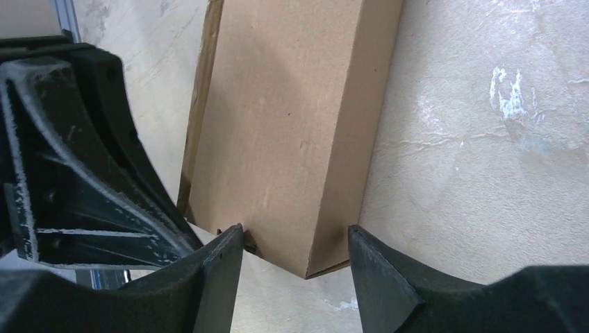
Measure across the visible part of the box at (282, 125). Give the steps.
Physical size ≈ 9.6 cm
Endpoints: (205, 110), (373, 143)
Apparent size = √((373 - 205)² + (143 - 110)²) = 171 px
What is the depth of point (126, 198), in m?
0.140
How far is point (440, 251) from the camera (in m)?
0.148
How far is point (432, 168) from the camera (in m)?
0.153
